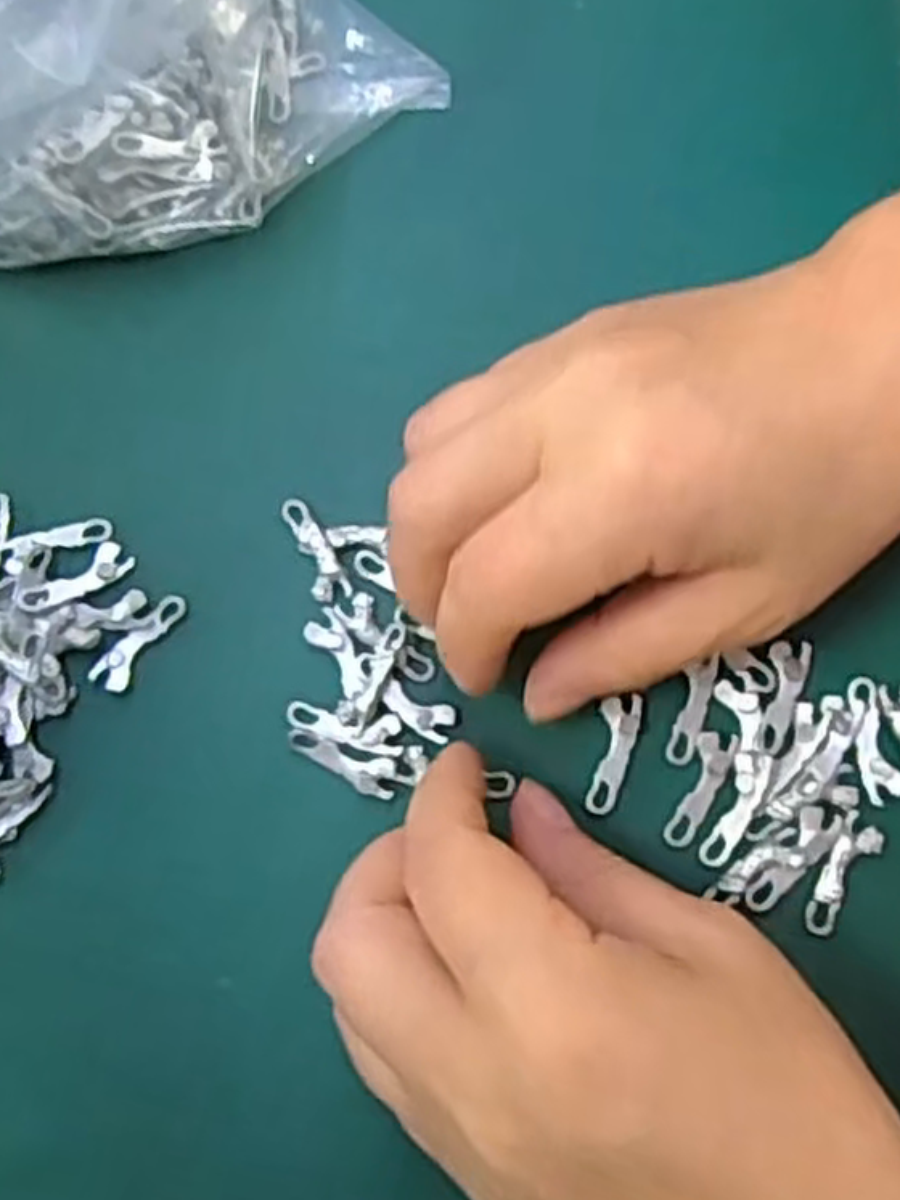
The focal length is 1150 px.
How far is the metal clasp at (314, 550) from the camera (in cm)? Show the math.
Edge pixels: (288, 499), (330, 603)
Physical size ≈ 2.8 cm
Apparent size = √((330 - 288)² + (603 - 499)²) = 112 px
Depth = focal length × physical size / apparent size = 1150 × 2.8 / 112 = 28.8 cm
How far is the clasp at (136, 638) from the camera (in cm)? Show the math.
Edge pixels: (170, 595), (98, 688)
Physical size ≈ 2.9 cm
Apparent size = √((170 - 98)² + (688 - 595)²) = 118 px
Depth = focal length × physical size / apparent size = 1150 × 2.9 / 118 = 28.3 cm
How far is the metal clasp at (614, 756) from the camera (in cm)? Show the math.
Edge pixels: (623, 696), (604, 818)
Physical size ≈ 2.9 cm
Apparent size = √((623 - 604)² + (818 - 696)²) = 123 px
Depth = focal length × physical size / apparent size = 1150 × 2.9 / 123 = 27.1 cm
